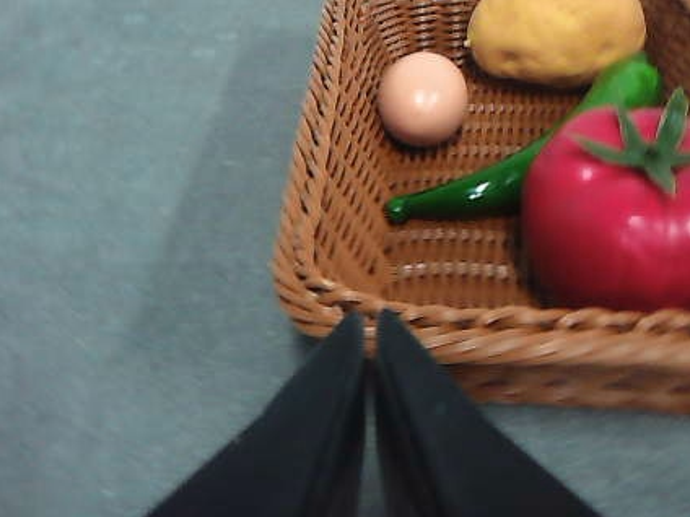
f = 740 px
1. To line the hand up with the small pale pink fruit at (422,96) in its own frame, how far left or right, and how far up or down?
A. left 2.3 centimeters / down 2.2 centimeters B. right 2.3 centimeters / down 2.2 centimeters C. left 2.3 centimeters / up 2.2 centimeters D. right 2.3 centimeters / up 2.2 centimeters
B.
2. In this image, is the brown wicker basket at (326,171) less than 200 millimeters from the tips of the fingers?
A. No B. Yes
B.
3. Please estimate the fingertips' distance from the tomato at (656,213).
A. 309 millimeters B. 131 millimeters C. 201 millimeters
B.
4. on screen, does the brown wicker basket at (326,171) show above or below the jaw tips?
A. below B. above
B.
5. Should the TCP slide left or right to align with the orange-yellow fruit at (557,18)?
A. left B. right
B.
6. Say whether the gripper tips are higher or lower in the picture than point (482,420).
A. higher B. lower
A.
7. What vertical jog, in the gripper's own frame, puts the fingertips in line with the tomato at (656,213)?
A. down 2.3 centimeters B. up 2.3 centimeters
A.
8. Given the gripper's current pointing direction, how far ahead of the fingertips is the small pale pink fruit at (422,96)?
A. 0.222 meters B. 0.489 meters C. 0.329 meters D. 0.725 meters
A.
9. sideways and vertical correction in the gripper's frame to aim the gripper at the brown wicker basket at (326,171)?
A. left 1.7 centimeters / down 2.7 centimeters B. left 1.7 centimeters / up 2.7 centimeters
A.
